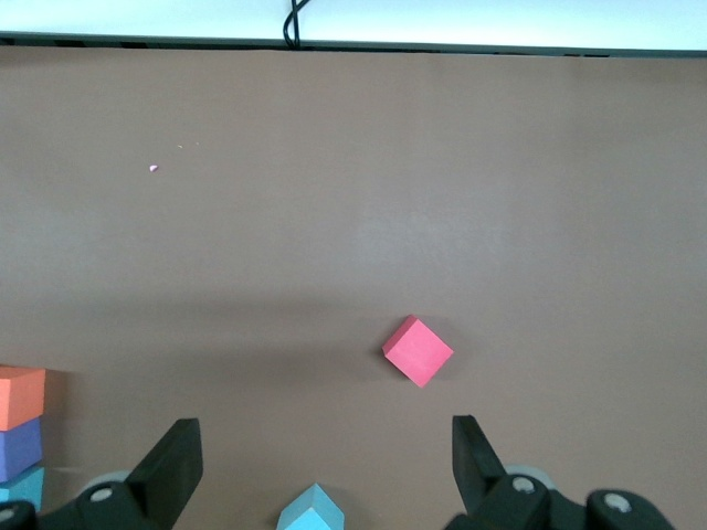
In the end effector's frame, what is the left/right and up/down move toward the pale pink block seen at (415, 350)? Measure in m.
0.085 right; 0.080 down

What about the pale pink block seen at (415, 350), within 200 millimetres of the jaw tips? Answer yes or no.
No.

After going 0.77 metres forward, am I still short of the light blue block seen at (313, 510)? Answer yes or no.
No.

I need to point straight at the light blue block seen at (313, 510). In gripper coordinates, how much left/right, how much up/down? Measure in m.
0.038 left; 0.274 down

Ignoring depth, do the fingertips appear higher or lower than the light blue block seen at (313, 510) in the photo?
Higher.

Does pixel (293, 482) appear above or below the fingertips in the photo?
Below.

